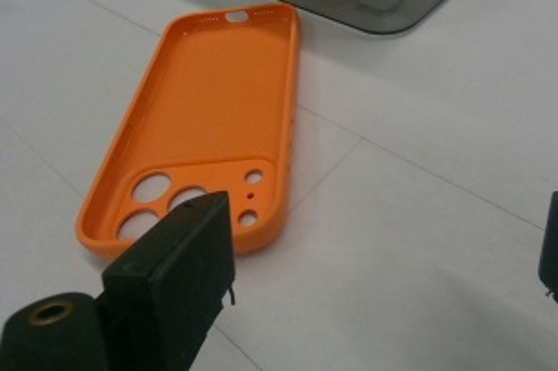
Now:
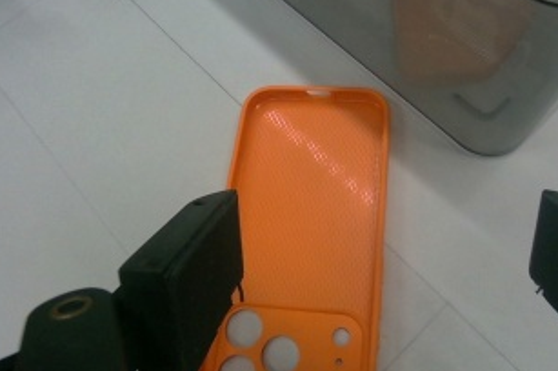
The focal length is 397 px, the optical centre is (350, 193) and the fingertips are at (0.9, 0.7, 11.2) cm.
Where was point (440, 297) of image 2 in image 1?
[355, 134]
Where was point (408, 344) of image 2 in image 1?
[325, 175]
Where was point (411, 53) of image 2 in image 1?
out of view
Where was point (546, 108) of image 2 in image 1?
out of view
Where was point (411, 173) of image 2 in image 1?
[321, 56]
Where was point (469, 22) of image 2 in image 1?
out of view
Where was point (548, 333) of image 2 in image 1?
[466, 145]
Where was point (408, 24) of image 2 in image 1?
out of view
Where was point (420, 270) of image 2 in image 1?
[334, 118]
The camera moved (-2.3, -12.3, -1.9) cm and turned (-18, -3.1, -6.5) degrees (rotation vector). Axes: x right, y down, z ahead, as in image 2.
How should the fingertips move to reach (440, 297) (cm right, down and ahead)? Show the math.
Same point in image 1: (355, 134)
Lens distortion: small
With the camera's turn undone = (355, 134) rotated by (18, 3.1, 6.5) degrees = (393, -2)
Parallax in y = -2 - 297 = -299 px
Pixels from centre = -2 - 193 = -195 px
Depth = (focal length × move down - pixels from centre × move ahead) / parallax = (397 × (-12.3) - (-195) × (-1.9)) / (-299) = (-4883.1 - 370.5) / (-299) = -5253.6 / (-299) = 17.6 cm
Right of the camera = (x - centre x) × depth / focal length = (440 - 350) × 17.6 / 397 = 4.0 cm
Down from the camera = (y - centre y) × depth / focal length = (297 - 193) × 17.6 / 397 = 4.6 cm
Offset = (right, down, depth) - fingertips = (4.0, 4.6, 17.6) - (0.9, 0.7, 11.2) = (3.1, 3.9, 6.4) cm
Between the fingers? no
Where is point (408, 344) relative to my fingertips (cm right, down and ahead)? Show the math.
Same point in image 1: (325, 175)
Lens distortion: small
With the camera's turn undone = (325, 175) rotated by (18, 3.1, 6.5) degrees = (355, 42)
Parallax in y = 42 - 344 = -302 px
Pixels from centre = 42 - 193 = -151 px
Depth = (focal length × move down - pixels from centre × move ahead) / parallax = (397 × (-12.3) - (-151) × (-1.9)) / (-302) = (-4883.1 - 286.9) / (-302) = -5170 / (-302) = 17.1 cm
Right of the camera = (x - centre x) × depth / focal length = (408 - 350) × 17.1 / 397 = 2.5 cm
Down from the camera = (y - centre y) × depth / focal length = (344 - 193) × 17.1 / 397 = 6.5 cm
Offset = (right, down, depth) - fingertips = (2.5, 6.5, 17.1) - (0.9, 0.7, 11.2) = (1.6, 5.8, 5.9) cm
Between the fingers? no
